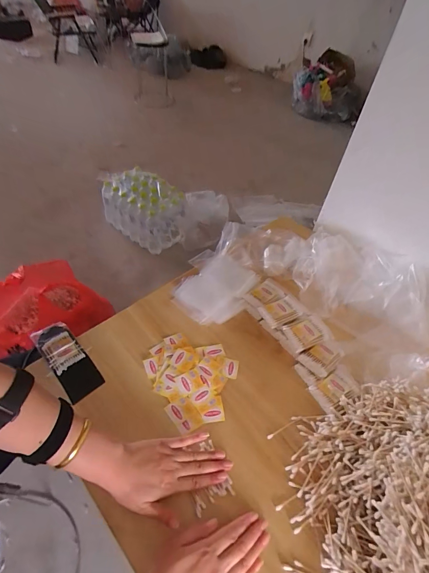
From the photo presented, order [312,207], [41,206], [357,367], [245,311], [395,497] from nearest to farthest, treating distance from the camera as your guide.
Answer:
[395,497] < [357,367] < [245,311] < [41,206] < [312,207]

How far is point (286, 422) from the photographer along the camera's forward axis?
54.0cm

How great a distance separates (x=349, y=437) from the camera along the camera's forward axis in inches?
19.36

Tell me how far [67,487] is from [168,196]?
1.12 metres

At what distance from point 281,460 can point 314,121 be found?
2.58 meters

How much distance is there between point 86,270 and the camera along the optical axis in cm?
142.9

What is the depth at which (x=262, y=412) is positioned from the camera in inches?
21.93

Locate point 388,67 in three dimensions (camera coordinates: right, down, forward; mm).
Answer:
(337, -422, 608)

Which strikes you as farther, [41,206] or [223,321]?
[41,206]

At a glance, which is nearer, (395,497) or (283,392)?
(395,497)

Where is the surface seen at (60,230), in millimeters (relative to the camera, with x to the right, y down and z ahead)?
(-763, -274, 1556)

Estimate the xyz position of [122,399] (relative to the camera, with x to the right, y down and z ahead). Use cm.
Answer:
(-16.1, 19.9, 55.3)

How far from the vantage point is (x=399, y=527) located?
35.6 centimetres

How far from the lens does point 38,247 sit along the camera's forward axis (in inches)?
58.18

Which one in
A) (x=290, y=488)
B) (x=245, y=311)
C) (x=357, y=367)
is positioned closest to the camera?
(x=290, y=488)

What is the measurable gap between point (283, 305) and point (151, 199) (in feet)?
3.31

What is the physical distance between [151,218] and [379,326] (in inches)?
38.67

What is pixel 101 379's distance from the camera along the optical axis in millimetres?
578

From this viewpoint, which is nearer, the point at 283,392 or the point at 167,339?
the point at 283,392

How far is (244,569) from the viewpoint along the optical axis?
0.40 metres

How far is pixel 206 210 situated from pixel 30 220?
866 millimetres

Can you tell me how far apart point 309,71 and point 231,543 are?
284.9 cm

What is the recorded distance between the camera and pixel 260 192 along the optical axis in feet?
6.07
